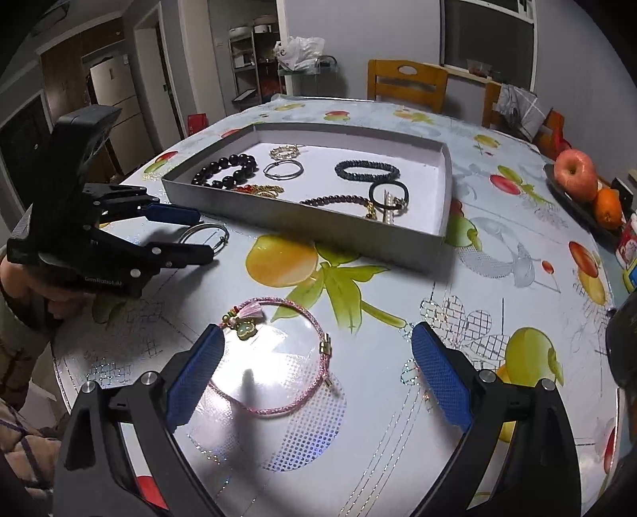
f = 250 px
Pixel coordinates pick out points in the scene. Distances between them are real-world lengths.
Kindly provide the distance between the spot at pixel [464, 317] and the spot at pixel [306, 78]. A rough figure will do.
163 centimeters
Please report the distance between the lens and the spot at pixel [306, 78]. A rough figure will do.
124 centimeters
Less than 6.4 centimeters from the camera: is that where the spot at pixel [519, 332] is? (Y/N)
N
